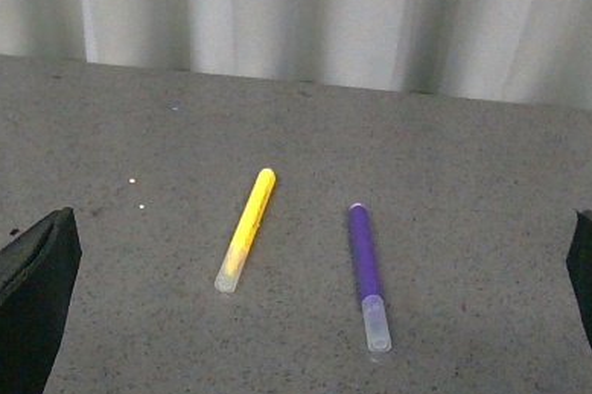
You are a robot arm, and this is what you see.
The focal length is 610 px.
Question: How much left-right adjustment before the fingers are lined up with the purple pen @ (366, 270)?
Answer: Right by 67 millimetres

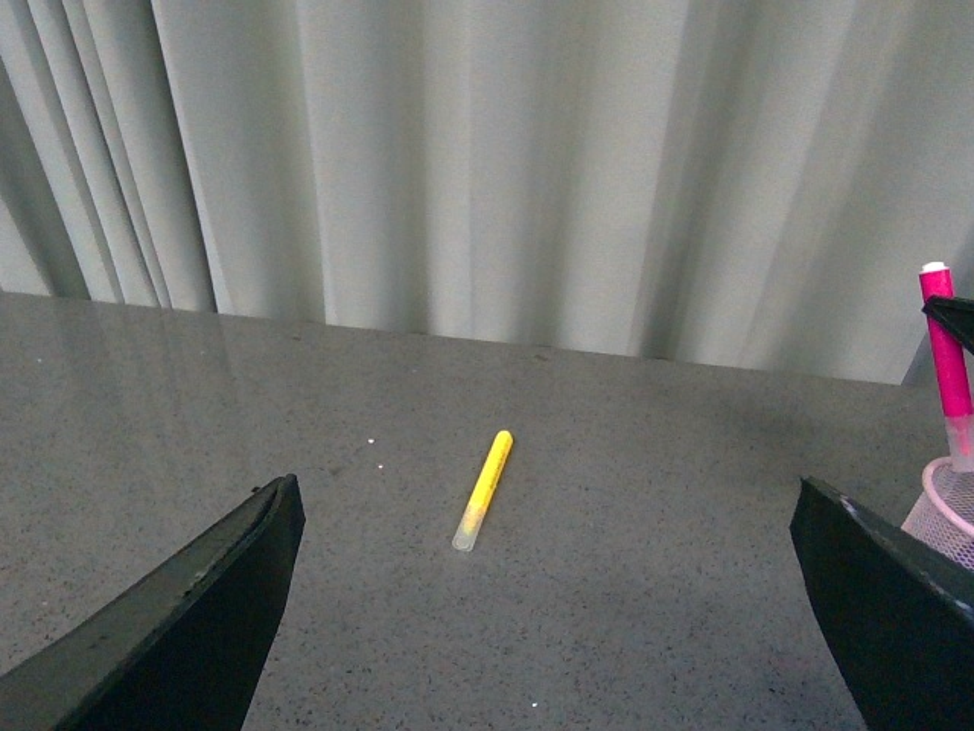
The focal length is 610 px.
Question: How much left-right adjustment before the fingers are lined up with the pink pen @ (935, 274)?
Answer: Right by 230 millimetres

